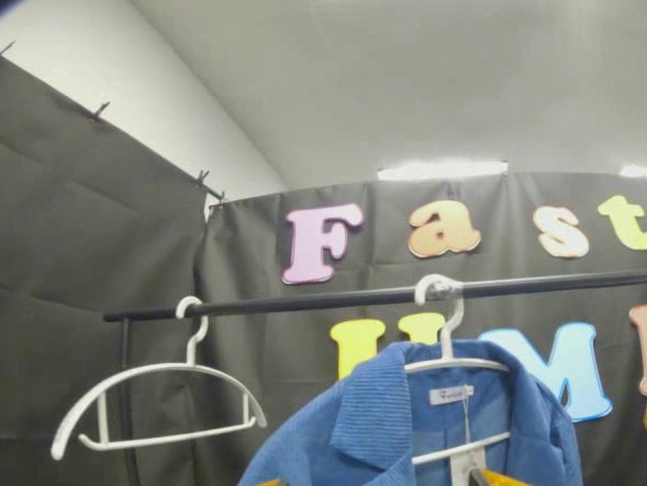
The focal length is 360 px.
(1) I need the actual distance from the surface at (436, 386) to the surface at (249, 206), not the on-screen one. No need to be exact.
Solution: about 1.2 m
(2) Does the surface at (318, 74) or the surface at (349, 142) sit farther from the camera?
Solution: the surface at (349, 142)
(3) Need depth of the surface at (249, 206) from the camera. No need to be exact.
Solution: about 1.4 m
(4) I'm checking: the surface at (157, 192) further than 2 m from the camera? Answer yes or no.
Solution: no
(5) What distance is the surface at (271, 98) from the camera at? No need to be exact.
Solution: about 2.3 m
